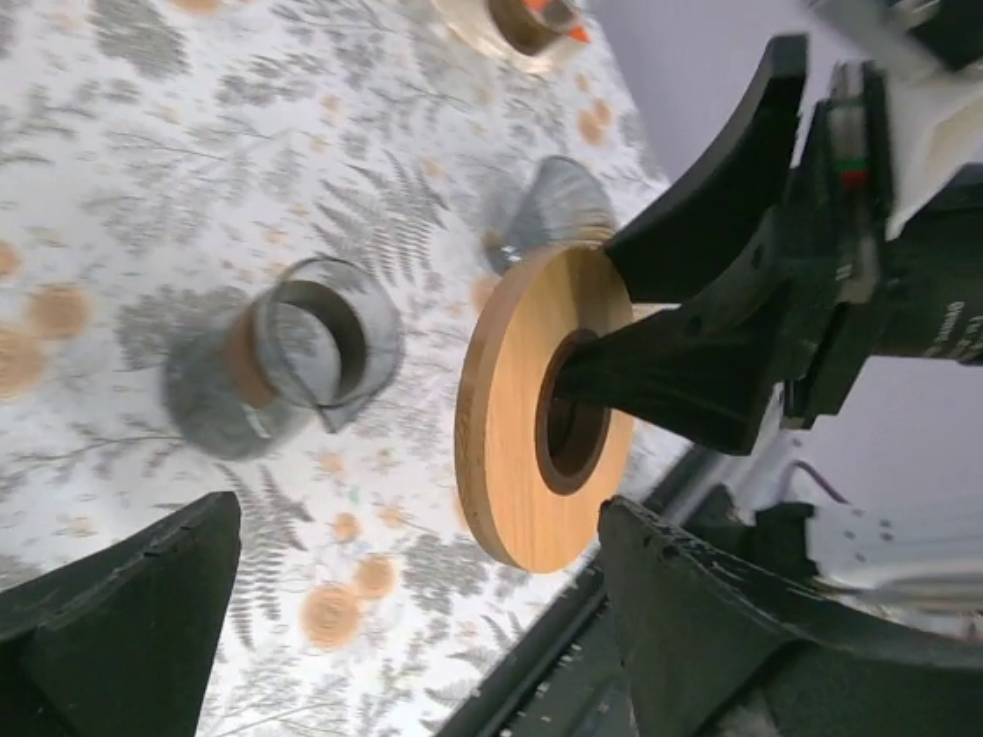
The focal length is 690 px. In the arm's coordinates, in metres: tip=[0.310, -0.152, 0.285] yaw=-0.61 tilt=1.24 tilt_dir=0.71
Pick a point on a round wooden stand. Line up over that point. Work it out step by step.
Round wooden stand: pixel (539, 458)
Where the gripper would land: (113, 571)
Gap right in the picture ~ 0.082 m
Gap up in the picture ~ 0.031 m
Picture right, in the arm's axes = (cos(yaw), sin(yaw)) = (cos(-0.61), sin(-0.61)) = (0.820, -0.573)
Picture up, in the arm's axes = (-sin(yaw), cos(yaw)) = (0.573, 0.820)
Move = gap right * picture right + gap up * picture up = 0.082 * (0.820, -0.573) + 0.031 * (0.573, 0.820) = (0.085, -0.022) m
Target = tip + move = (0.310, -0.152) + (0.085, -0.022) = (0.395, -0.174) m
Distance to move = sqrt(0.085**2 + (-0.022)**2) = 0.088 m
Lined up before moving (within 0.02 m)? 0.088 >= 0.02, so no
